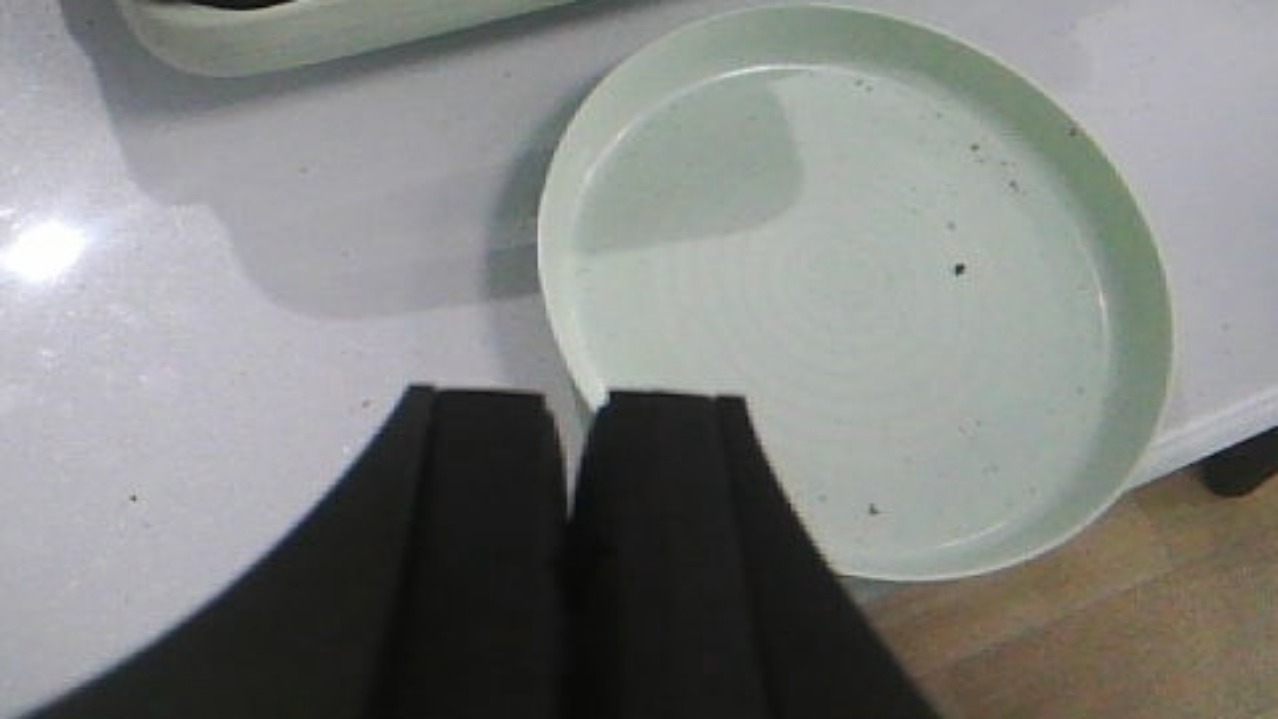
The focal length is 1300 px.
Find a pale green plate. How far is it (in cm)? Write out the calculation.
Position in the image: (821, 214)
Edges: (588, 96), (1135, 460)
Span in pixels = sqrt((1135 - 588)**2 + (460 - 96)**2) = 657 px
True span ~ 18.1 cm
Depth = focal length * true span / span in pixels = 1300 * 18.1 / 657 = 35.8 cm
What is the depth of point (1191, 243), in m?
0.412
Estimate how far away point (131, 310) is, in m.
0.362
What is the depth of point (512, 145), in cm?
40.3
